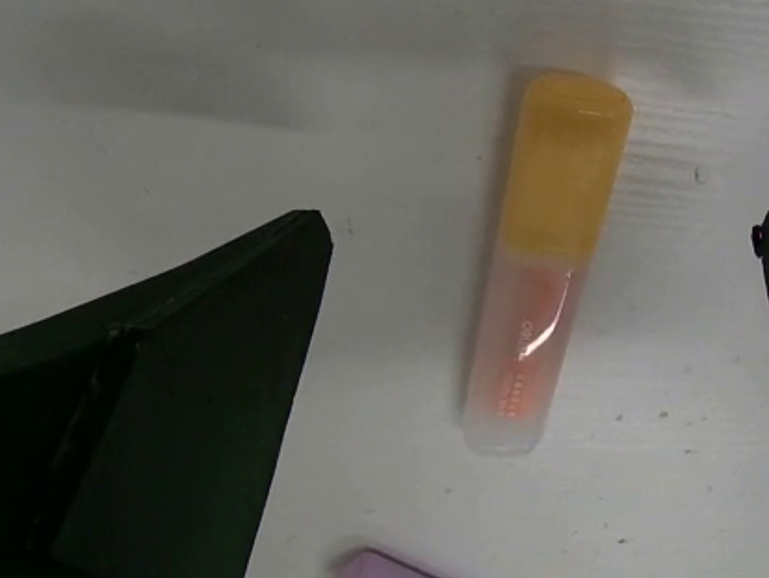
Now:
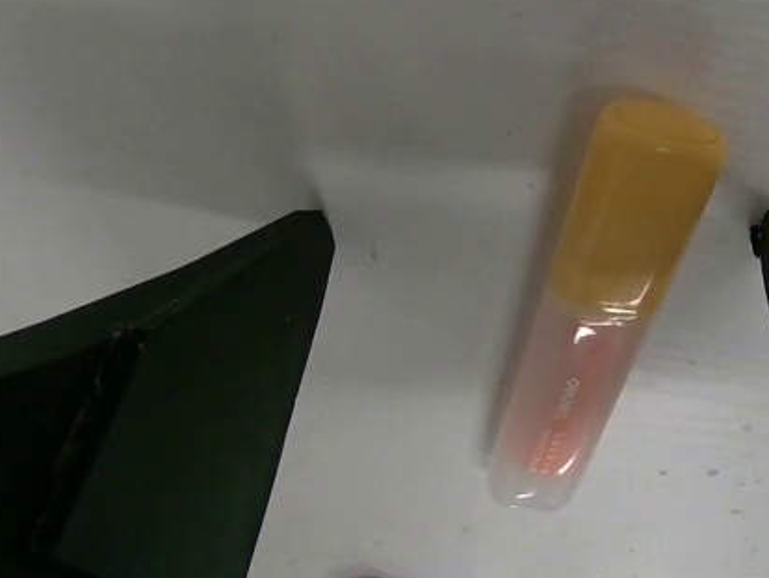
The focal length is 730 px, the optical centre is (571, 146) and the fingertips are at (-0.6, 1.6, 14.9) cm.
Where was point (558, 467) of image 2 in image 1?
[523, 410]
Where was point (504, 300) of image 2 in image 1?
[464, 265]
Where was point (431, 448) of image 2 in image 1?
[411, 410]
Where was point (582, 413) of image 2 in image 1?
[538, 357]
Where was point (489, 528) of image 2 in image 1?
[469, 485]
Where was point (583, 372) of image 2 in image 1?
[536, 317]
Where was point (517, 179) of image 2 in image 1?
[466, 153]
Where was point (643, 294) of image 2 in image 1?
[579, 243]
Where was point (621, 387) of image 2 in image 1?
[570, 331]
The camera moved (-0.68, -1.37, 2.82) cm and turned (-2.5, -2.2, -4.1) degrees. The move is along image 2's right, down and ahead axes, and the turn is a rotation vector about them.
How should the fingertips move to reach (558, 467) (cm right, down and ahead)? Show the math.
Same point in image 1: (523, 410)
Lens distortion: small
Corrected for the turn = (523, 410) rotated by (2.5, 2.2, 4.1) degrees = (534, 371)
Shift in y = 371 - 467 = -96 px
Pixels from centre = 371 - 146 = 225 px
Depth = (focal length * move down - pixels from centre * move ahead) / shift = (730 * (-1.37) - 225 * 2.82) / (-96) = (-1000.1 - 634.5) / (-96) = -1634.6 / (-96) = 17.0 cm
Right of the camera = (x - centre x) * depth / focal length = (558 - 571) * 17.0 / 730 = -0.3 cm
Down from the camera = (y - centre y) * depth / focal length = (467 - 146) * 17.0 / 730 = 7.5 cm
From the fingertips = (right, down, depth) - fingertips = (-0.3, 7.5, 17.0) - (-0.6, 1.6, 14.9) = (0.3, 5.9, 2.1) cm
Between the fingers? no
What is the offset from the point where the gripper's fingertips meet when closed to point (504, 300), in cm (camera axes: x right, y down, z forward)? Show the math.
Same point in image 1: (464, 265)
Lens distortion: small
Corrected for the turn = (464, 265) rotated by (2.5, 2.2, 4.1) degrees = (486, 225)
Shift in y = 225 - 300 = -75 px
Pixels from centre = 225 - 146 = 79 px
Depth = (focal length * move down - pixels from centre * move ahead) / shift = (730 * (-1.37) - 79 * 2.82) / (-75) = (-1000.1 - 222.78) / (-75) = -1222.88 / (-75) = 16.3 cm
Right of the camera = (x - centre x) * depth / focal length = (504 - 571) * 16.3 / 730 = -1.5 cm
Down from the camera = (y - centre y) * depth / focal length = (300 - 146) * 16.3 / 730 = 3.4 cm
From the fingertips = (right, down, depth) - fingertips = (-1.5, 3.4, 16.3) - (-0.6, 1.6, 14.9) = (-0.9, 1.8, 1.4) cm
Between the fingers? no
